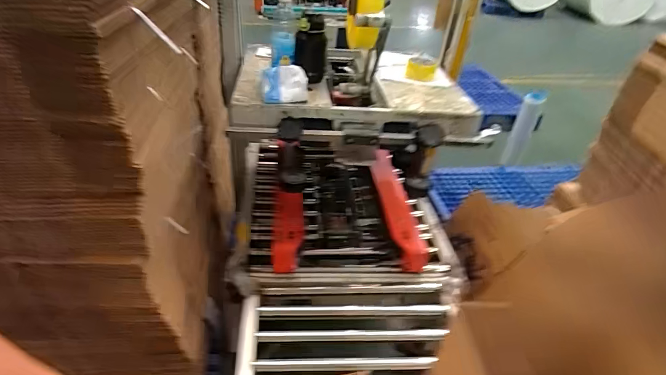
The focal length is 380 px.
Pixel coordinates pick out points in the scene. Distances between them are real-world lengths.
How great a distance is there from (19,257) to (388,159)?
36.94 inches

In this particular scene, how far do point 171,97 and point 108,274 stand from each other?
473 millimetres

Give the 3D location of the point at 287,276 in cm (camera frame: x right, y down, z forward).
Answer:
(-13.7, 26.4, 112.7)

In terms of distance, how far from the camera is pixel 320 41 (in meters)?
1.056

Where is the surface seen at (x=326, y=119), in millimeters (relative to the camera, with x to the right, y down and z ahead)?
(-19, -184, 1031)

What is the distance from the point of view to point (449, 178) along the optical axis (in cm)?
237.9

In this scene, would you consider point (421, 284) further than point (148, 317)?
Yes

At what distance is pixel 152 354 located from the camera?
1.040 m

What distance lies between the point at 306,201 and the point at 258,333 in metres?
0.566

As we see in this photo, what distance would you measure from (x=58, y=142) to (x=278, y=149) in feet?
3.437

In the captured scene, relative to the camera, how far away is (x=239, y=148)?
60.40 inches

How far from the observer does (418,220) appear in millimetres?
1430

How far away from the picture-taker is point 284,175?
38.94 inches

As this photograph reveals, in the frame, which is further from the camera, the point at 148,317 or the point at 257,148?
the point at 257,148

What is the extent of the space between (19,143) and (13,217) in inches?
6.93

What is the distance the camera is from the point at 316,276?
45.03 inches

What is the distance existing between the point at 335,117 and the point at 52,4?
0.660 m

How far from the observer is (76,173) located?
2.250ft

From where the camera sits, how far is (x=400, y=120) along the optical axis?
106.8 cm

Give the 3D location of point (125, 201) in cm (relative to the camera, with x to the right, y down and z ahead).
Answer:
(-41.0, 2.8, 72.6)

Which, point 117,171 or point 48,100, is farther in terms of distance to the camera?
point 117,171

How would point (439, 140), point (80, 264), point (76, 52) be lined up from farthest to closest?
point (439, 140)
point (80, 264)
point (76, 52)

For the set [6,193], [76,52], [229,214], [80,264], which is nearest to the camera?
[76,52]
